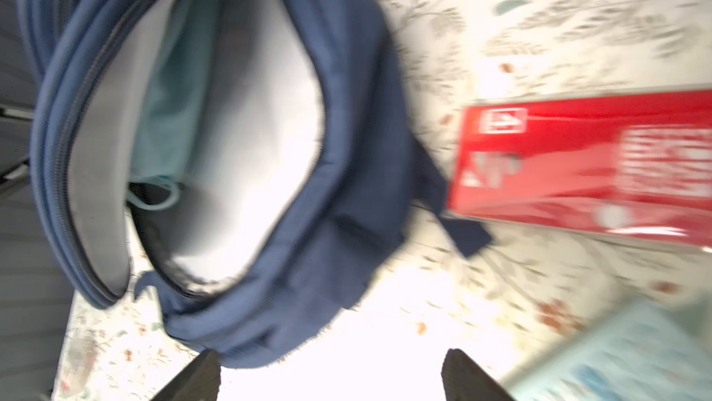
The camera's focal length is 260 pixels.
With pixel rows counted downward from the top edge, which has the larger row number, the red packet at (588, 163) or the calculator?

the calculator

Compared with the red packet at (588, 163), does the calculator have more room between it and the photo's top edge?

yes

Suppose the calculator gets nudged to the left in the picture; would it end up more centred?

yes

